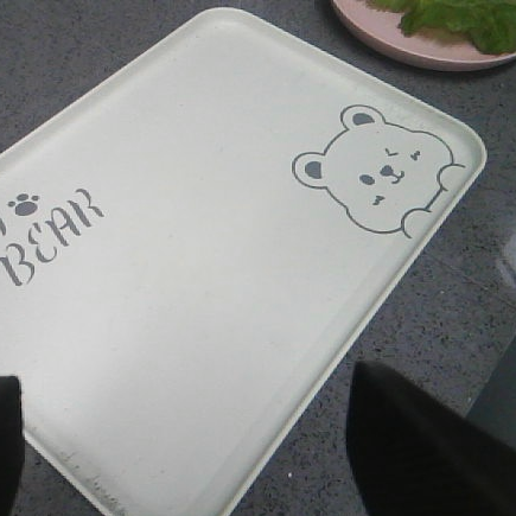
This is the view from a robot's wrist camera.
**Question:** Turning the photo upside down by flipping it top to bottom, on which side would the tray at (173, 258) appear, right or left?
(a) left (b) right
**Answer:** a

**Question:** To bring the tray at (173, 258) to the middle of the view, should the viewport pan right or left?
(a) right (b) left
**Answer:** b

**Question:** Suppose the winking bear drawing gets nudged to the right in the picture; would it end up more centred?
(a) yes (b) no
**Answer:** b

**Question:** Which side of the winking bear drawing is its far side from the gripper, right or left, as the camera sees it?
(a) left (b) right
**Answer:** b

